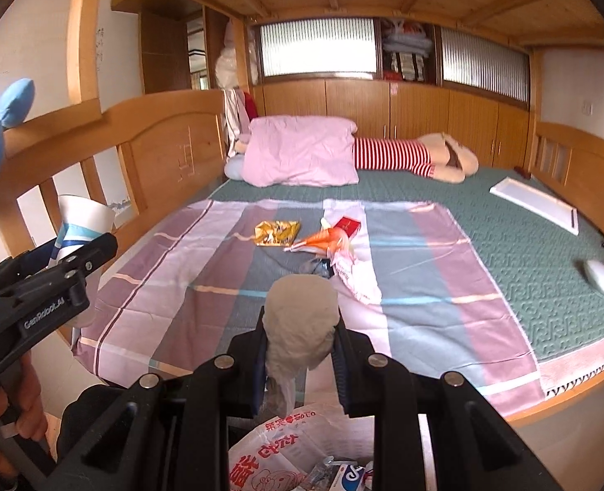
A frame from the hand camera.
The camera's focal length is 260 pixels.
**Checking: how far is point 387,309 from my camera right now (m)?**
0.440m.

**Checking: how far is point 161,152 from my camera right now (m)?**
0.745m.

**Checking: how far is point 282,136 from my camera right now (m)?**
1.094m.

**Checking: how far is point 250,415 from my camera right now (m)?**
0.066m.

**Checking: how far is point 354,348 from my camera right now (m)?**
0.089m.

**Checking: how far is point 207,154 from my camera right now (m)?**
1.042m.

